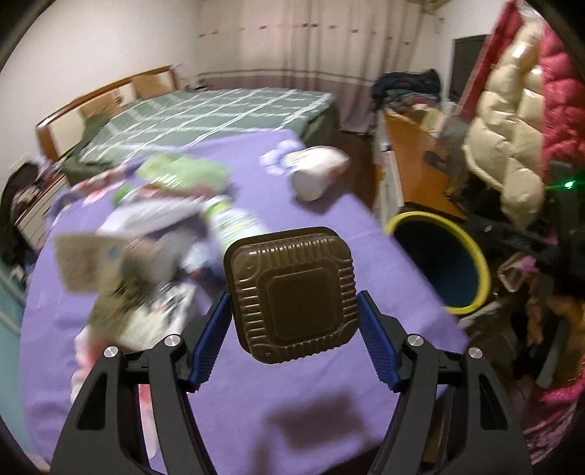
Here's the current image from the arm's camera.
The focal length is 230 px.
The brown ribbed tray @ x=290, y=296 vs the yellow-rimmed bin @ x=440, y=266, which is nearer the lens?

The brown ribbed tray.

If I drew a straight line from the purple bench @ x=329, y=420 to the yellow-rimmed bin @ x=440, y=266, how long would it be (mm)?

Roughly 431mm.

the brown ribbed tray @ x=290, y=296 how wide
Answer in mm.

Roughly 59mm.

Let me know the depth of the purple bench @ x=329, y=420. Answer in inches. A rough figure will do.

Roughly 6in.

